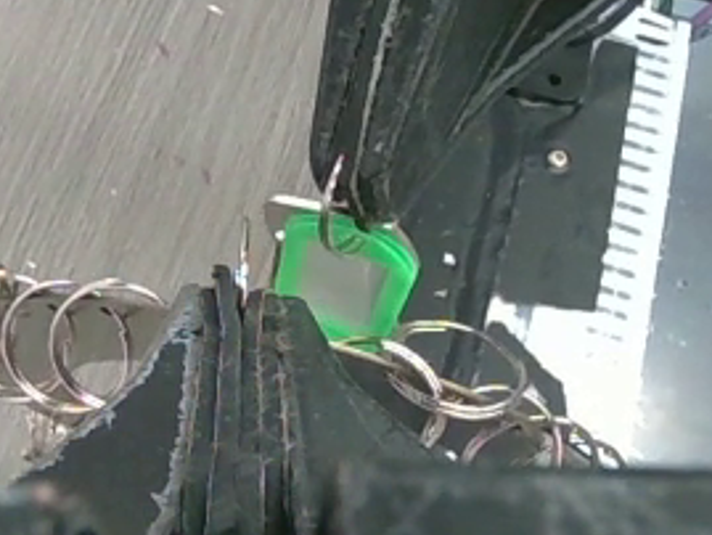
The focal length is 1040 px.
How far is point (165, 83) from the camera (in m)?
0.498
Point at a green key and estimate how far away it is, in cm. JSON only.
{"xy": [356, 290], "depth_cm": 15.0}
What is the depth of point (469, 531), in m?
0.034
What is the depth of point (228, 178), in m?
0.477
